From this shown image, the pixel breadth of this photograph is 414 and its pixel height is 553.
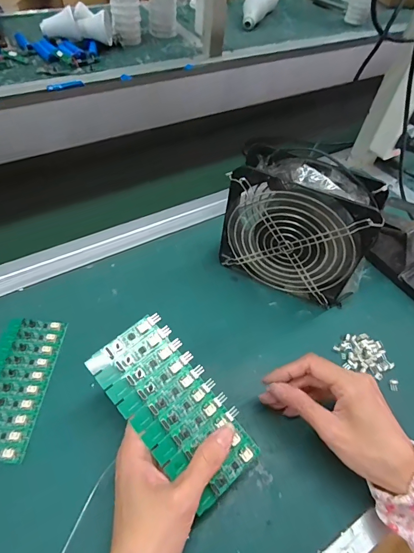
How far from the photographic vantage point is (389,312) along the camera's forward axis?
0.44 meters

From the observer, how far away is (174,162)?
1.06 meters

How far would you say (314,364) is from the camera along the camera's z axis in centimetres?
31.0

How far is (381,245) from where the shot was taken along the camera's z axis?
0.52m

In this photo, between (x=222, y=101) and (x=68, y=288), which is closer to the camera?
(x=68, y=288)

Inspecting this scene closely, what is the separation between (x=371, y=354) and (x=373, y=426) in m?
0.13

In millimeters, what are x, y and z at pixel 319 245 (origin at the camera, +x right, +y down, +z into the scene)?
(116, -32, 376)

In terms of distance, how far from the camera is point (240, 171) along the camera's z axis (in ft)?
1.17

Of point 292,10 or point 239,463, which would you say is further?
point 292,10

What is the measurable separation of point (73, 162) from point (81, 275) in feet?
2.08

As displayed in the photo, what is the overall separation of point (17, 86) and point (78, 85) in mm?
111

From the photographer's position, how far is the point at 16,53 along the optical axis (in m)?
0.78

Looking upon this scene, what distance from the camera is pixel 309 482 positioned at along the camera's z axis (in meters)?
0.32

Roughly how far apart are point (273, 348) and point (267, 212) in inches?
5.82

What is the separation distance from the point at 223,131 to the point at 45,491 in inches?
36.51

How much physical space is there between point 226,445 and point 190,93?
26.37 inches

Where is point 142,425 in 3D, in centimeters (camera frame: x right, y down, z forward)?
(-4.8, 11.2, 27.2)

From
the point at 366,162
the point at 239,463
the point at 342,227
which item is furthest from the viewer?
the point at 366,162

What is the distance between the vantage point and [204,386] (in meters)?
0.29

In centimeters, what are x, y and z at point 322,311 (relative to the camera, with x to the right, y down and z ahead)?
(13.7, 4.2, 43.1)

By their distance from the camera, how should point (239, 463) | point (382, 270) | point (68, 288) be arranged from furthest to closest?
1. point (382, 270)
2. point (68, 288)
3. point (239, 463)

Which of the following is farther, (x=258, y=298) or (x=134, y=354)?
(x=258, y=298)

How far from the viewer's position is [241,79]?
721 millimetres
